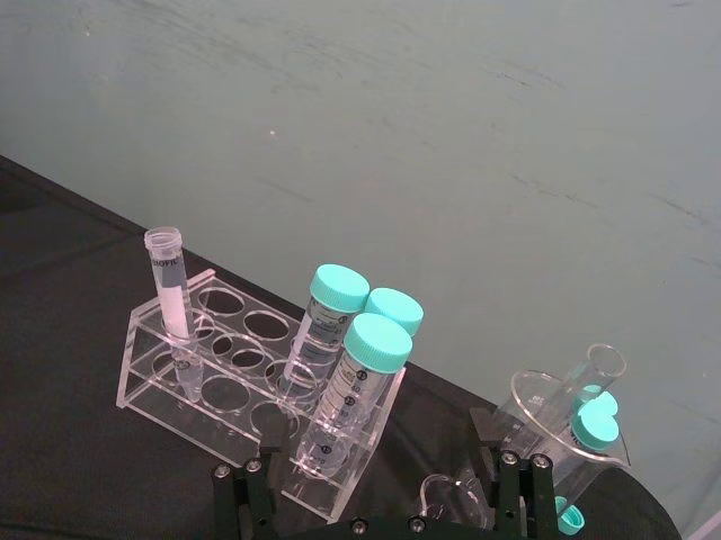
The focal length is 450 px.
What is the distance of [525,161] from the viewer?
66.4cm

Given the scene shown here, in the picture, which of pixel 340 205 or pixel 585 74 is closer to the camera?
pixel 585 74

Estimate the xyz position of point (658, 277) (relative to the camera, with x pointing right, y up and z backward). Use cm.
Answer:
(45.5, -1.0, -66.7)

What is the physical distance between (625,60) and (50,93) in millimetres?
994

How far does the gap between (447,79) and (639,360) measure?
0.55m

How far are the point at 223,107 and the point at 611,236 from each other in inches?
26.37

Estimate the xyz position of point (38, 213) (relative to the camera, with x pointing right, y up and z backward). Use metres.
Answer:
(-0.309, 0.056, -0.424)

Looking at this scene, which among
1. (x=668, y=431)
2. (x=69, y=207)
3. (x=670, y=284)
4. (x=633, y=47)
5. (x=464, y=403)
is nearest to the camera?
(x=464, y=403)

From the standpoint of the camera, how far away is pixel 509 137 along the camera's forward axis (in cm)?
65.9

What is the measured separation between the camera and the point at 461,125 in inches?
26.55

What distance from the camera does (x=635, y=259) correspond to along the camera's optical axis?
0.67 m

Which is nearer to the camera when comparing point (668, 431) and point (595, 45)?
point (595, 45)

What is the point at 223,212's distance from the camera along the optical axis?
850 millimetres

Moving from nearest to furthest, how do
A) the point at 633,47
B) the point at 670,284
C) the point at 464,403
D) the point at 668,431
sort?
the point at 464,403 < the point at 633,47 < the point at 670,284 < the point at 668,431

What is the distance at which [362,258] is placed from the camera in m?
0.81

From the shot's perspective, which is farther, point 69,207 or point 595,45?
point 595,45

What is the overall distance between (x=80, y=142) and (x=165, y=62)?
0.865 ft

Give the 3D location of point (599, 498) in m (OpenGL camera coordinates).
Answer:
(0.190, -0.181, -0.347)

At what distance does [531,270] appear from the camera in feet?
2.37

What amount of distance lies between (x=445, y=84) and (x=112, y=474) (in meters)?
0.63

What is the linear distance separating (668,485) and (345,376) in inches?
33.62

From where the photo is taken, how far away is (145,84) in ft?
2.61

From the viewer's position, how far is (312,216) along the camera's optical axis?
2.636ft
